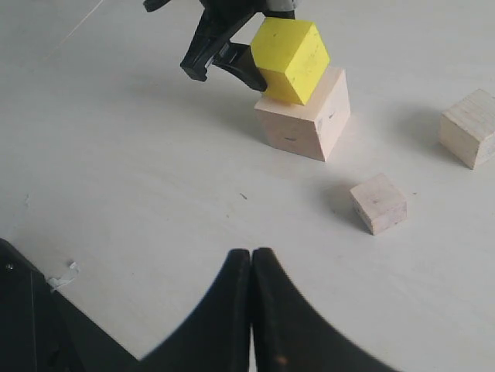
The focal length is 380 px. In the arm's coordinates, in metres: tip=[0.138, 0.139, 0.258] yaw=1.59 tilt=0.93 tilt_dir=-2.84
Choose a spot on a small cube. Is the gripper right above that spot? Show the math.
Small cube: pixel (379, 203)
Where the gripper would land: (351, 354)
Error right in the picture ≈ 0.049 m
Error up in the picture ≈ 0.131 m
Picture right, in the arm's axes = (cos(yaw), sin(yaw)) = (cos(1.59), sin(1.59)) = (-0.019, 1.000)
Picture up, in the arm's axes = (-sin(yaw), cos(yaw)) = (-1.000, -0.019)
Move = error right × picture right + error up × picture up = 0.049 × (-0.019, 1.000) + 0.131 × (-1.000, -0.019) = (-0.132, 0.047) m
Target = tip + move = (0.138, 0.139) + (-0.132, 0.047) = (0.006, 0.186) m
Length of the move = √((-0.132)² + 0.047²) = 0.140 m
Lined up (within 0.02 m)? 0.140 ≥ 0.02, so no
